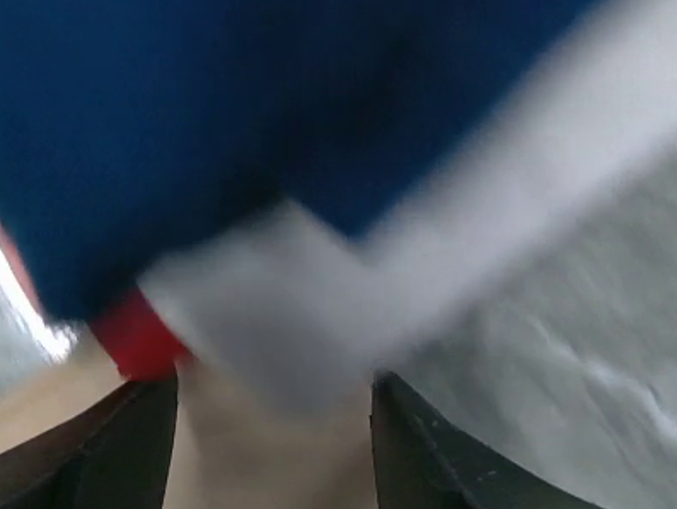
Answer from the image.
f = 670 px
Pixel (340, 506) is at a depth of 16.3cm.
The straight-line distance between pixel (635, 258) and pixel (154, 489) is 12.2cm.
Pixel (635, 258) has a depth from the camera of 16.4cm.
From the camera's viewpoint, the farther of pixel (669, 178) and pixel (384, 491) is pixel (669, 178).
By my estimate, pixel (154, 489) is 12.3cm from the camera.
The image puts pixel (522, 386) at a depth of 16.4cm.
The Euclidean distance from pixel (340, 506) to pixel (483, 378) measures 4.8cm.
